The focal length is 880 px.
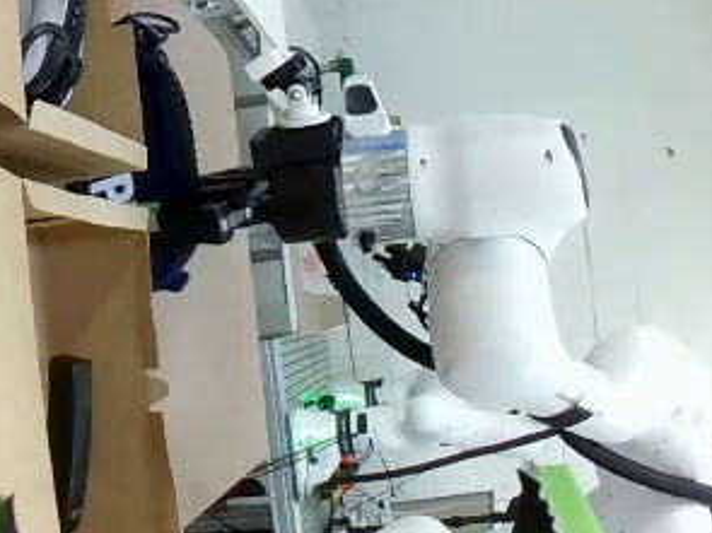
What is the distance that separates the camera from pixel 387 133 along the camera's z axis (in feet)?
2.098

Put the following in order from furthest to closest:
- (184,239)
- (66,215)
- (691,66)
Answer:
(691,66) > (184,239) > (66,215)

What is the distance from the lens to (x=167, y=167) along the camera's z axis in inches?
26.66

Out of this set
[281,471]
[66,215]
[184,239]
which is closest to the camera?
[66,215]

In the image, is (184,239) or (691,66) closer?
(184,239)

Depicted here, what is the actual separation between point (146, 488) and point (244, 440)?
0.539 meters

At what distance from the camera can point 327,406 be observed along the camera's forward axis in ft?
8.072

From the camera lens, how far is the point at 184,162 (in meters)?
0.684

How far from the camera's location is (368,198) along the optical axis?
2.070 ft

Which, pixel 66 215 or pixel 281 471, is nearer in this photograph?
pixel 66 215

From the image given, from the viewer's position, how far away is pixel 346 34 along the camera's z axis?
11.906 feet

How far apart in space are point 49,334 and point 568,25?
10.866 feet

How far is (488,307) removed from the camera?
0.619 metres

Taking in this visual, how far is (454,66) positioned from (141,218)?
124.24 inches

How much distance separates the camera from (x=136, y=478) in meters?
0.572

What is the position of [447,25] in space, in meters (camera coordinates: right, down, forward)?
(0.401, -1.006, 3.580)

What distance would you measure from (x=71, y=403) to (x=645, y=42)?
3.427 m

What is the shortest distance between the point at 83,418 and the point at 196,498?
0.375 meters

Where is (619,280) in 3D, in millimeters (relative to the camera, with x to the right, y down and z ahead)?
(1064, 55, 3431)

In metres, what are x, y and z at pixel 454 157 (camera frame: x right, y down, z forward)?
(0.072, -0.077, 0.624)

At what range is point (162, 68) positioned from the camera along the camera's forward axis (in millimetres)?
666

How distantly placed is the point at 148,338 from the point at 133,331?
0.011 metres
